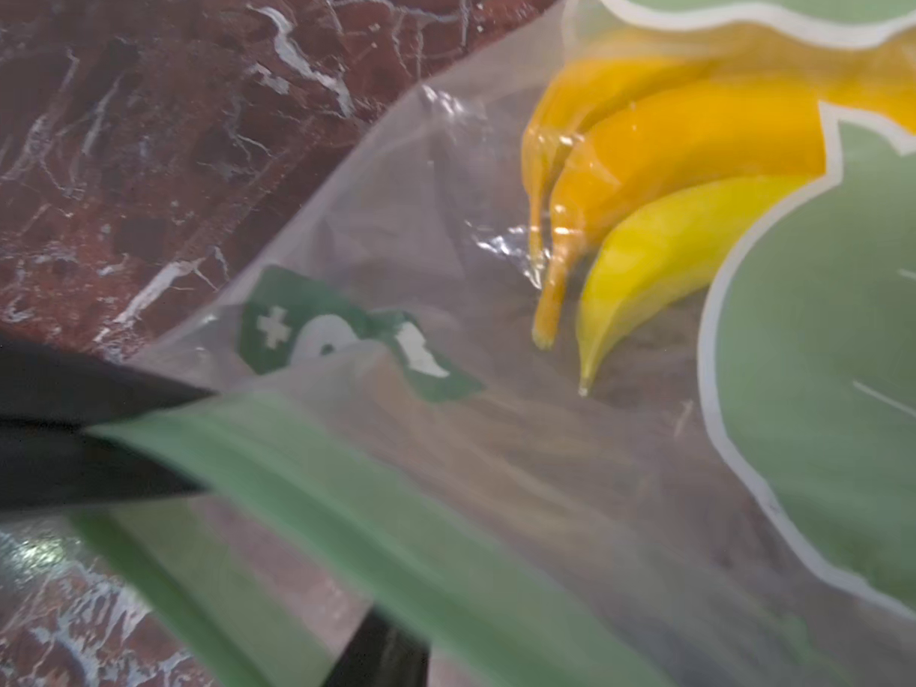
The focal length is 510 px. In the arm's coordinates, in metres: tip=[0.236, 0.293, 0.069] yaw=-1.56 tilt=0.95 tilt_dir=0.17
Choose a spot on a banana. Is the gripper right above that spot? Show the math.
Banana: at (663, 253)
Going straight down, the gripper lands at: (572, 564)
Offset right in the picture ~ 0.033 m
Offset up in the picture ~ 0.072 m
Picture right, in the arm's axes = (cos(yaw), sin(yaw)) = (cos(-1.56), sin(-1.56)) = (0.011, -1.000)
Picture up, in the arm's axes = (-sin(yaw), cos(yaw)) = (1.000, 0.011)
Move = offset right * picture right + offset up * picture up = 0.033 * (0.011, -1.000) + 0.072 * (1.000, 0.011) = (0.072, -0.032) m
Goal = tip + move = (0.236, 0.293) + (0.072, -0.032) = (0.308, 0.261) m
Length of the move = sqrt(0.072**2 + (-0.032)**2) = 0.079 m
Lined up (within 0.02 m)? 0.079 >= 0.02, so no
